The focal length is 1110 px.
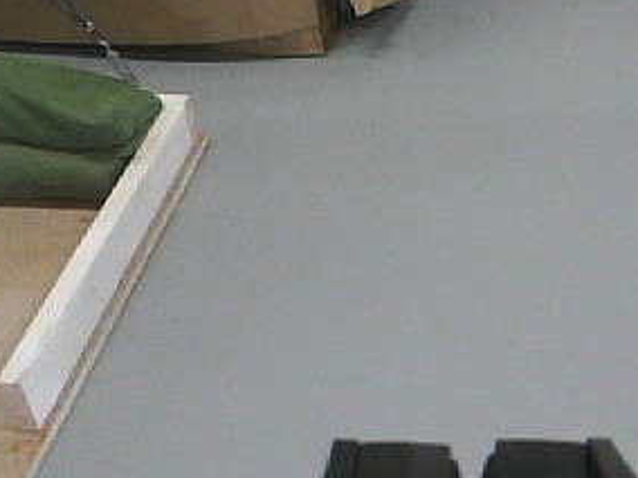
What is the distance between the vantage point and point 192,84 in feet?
6.847

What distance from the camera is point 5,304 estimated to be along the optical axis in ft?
5.247

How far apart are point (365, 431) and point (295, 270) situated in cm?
36.9

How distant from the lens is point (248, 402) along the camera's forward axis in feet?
4.624

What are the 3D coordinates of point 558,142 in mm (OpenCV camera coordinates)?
(395, -161, 1808)

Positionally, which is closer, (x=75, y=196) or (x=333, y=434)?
(x=333, y=434)

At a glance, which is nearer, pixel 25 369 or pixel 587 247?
pixel 25 369

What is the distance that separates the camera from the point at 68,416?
4.684 ft

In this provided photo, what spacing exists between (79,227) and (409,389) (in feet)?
1.999

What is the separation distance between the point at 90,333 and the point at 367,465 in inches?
56.24

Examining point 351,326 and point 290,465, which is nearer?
point 290,465

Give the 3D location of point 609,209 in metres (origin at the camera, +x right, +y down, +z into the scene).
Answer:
(0.441, -0.044, 1.648)

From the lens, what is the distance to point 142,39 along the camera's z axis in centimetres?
214.9

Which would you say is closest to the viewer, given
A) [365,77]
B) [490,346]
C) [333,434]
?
[333,434]

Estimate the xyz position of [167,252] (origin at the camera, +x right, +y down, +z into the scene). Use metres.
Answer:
(-0.220, 0.020, 1.678)

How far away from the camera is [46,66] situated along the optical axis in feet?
5.794

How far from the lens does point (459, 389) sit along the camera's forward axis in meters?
1.382

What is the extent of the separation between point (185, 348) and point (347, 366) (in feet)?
0.723

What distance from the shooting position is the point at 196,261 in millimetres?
1651

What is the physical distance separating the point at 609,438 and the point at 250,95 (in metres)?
1.052

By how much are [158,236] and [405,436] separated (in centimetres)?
59.9

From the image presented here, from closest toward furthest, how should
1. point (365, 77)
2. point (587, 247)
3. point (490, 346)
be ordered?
point (490, 346), point (587, 247), point (365, 77)

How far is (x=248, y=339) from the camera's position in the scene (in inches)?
59.07
